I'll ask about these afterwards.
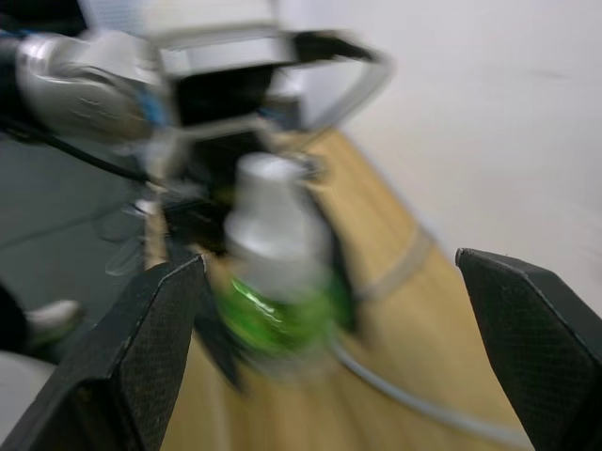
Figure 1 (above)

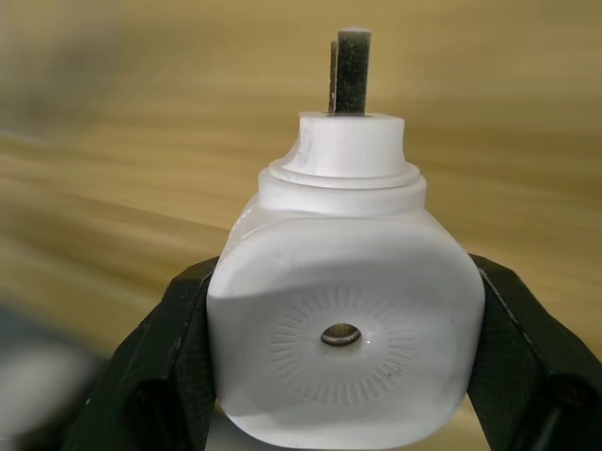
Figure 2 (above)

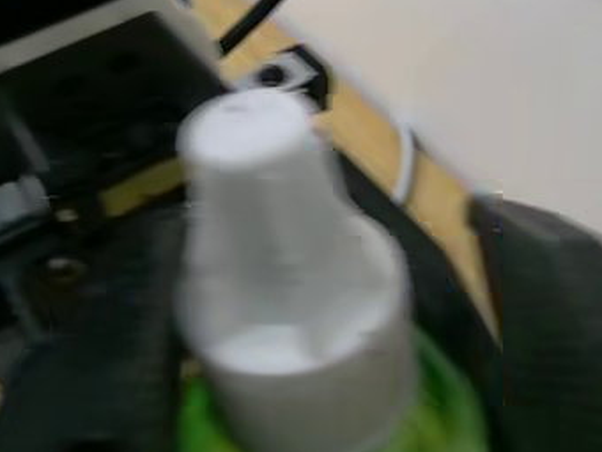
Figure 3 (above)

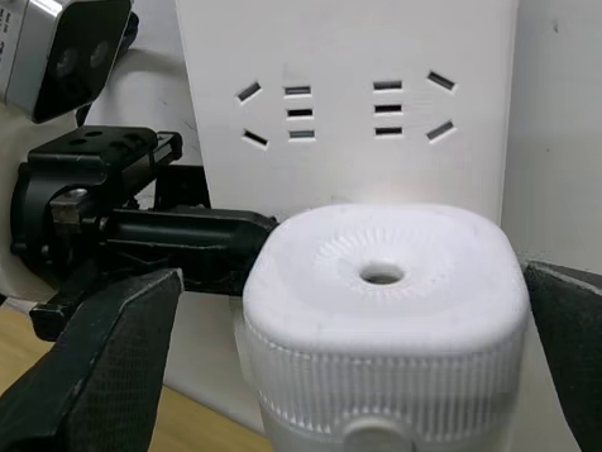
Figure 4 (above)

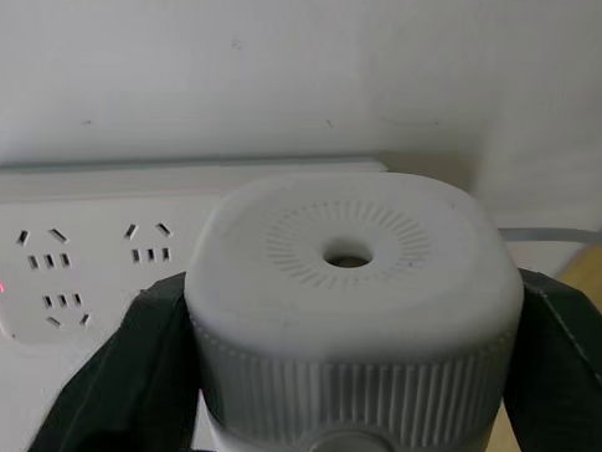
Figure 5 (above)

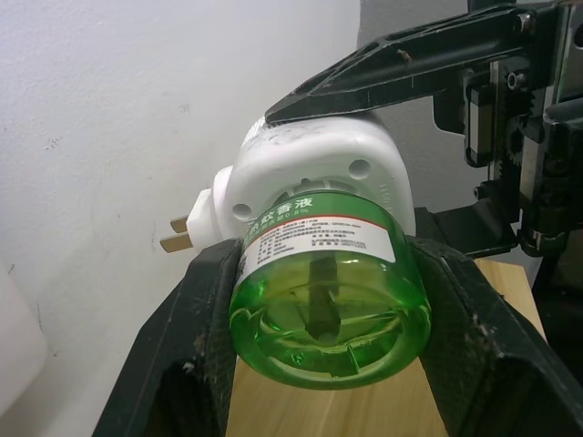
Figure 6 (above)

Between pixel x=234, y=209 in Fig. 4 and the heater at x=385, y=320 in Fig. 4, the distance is 7.8 centimeters.
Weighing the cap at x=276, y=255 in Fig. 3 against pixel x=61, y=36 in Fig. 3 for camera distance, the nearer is the cap at x=276, y=255 in Fig. 3.
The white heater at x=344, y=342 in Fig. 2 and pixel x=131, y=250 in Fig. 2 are 18.7 centimeters apart.
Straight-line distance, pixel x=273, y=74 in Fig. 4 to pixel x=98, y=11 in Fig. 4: 5.4 centimeters.
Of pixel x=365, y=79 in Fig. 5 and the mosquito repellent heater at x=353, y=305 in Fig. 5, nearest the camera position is the mosquito repellent heater at x=353, y=305 in Fig. 5.
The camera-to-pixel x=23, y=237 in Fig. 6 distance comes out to 15.1 centimeters.
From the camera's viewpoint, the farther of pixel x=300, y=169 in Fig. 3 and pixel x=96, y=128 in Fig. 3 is pixel x=96, y=128 in Fig. 3.
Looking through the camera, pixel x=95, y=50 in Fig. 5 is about 17.1 centimeters away.
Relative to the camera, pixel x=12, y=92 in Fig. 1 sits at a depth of 22.6 centimeters.
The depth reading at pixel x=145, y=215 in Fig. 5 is 20.1 centimeters.
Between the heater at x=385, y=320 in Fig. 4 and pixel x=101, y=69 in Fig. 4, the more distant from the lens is pixel x=101, y=69 in Fig. 4.
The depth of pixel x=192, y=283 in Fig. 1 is 9.2 centimeters.
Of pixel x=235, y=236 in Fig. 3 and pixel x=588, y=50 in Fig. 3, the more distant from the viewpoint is pixel x=588, y=50 in Fig. 3.
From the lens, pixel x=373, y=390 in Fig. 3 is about 8.1 centimeters away.
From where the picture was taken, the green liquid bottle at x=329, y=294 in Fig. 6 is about 6.8 centimeters away.
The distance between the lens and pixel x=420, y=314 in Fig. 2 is 7.3 centimeters.
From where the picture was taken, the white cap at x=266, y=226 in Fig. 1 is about 11.4 centimeters away.
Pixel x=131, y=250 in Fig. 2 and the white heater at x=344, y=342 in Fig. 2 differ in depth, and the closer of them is the white heater at x=344, y=342 in Fig. 2.
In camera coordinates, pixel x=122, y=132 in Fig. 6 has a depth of 19.4 centimeters.
